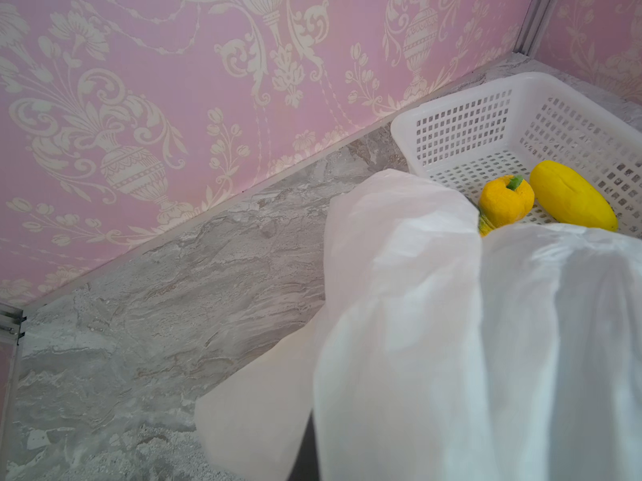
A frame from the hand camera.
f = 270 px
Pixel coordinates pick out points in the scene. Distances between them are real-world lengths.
Measure how far the spot at column 371, row 133 and the spot at column 224, row 134 are from each other.
0.287 m
How far off is the spot at column 37, row 192 from the spot at column 343, row 173?
0.460 m
Could you check which is nearer to the camera, the spot at column 371, row 133 or the spot at column 183, row 318?
the spot at column 183, row 318
Which has the larger depth value, the spot at column 224, row 134 or the spot at column 110, row 34?
the spot at column 224, row 134
Report the depth value at the spot at column 343, row 173.
0.514 m
Checking: how far is the spot at column 632, row 27 from my camera right now?
0.471 m
From this vantage point, how far off is the spot at column 37, row 192?
0.407 m
I'd like to know the distance between the spot at column 632, row 27 and the spot at column 183, row 318.
0.935 m
